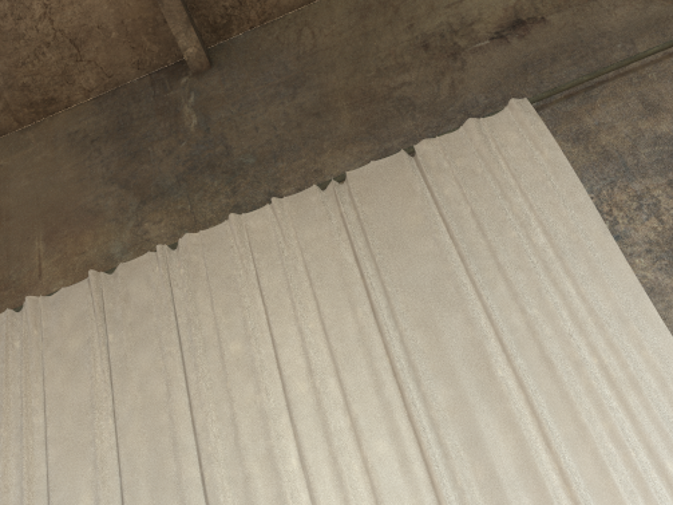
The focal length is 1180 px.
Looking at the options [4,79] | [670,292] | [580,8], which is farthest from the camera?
[4,79]

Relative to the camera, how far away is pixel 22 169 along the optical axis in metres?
11.2

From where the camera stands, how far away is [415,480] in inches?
274

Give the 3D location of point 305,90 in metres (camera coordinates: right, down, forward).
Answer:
(-0.28, -1.41, 10.57)

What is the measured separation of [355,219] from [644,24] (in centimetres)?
284

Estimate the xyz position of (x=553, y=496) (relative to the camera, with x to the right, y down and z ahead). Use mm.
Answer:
(1214, 1363, 6543)

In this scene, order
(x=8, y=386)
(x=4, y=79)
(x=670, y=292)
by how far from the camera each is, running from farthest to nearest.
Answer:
(x=4, y=79) > (x=8, y=386) > (x=670, y=292)

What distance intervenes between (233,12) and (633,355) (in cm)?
589

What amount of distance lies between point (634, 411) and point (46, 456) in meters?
4.04

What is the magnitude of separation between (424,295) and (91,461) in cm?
255

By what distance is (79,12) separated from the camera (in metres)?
11.1

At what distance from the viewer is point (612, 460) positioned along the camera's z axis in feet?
21.7

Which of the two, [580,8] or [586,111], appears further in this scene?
[580,8]

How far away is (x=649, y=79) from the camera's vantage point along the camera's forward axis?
361 inches

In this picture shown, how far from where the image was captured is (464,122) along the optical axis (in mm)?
9203

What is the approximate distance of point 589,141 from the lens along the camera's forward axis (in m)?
8.89

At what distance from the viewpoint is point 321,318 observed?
322 inches

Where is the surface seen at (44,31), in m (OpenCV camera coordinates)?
(-2.73, -2.05, 11.16)

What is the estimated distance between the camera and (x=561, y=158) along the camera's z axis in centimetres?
861

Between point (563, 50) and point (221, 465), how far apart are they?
453cm

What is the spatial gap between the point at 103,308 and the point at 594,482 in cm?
419

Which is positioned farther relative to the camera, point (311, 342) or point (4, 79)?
point (4, 79)

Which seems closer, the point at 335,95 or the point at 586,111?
the point at 586,111
